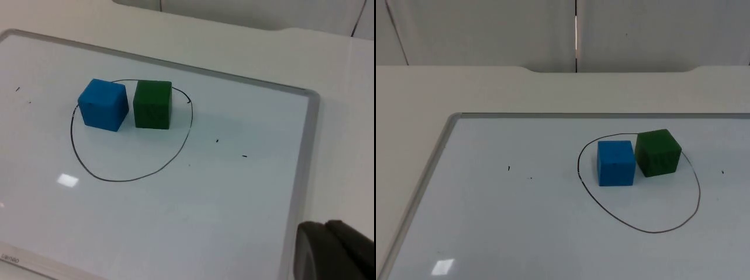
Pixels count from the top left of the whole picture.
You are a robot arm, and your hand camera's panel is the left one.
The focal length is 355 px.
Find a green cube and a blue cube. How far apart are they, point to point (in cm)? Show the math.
Green cube: pixel (153, 104), depth ≈ 47.4 cm
Blue cube: pixel (103, 105), depth ≈ 47.5 cm
Difference in the image plane ≈ 6.6 cm
Depth difference = 47.5 − 47.4 = 0.1 cm
Distance = √(difference in the image plane² + depth difference²) = √(6.6² + 0.1²) = 6.6 cm
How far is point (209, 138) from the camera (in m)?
0.51
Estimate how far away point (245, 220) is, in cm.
41.8
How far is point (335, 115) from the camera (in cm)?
54.4
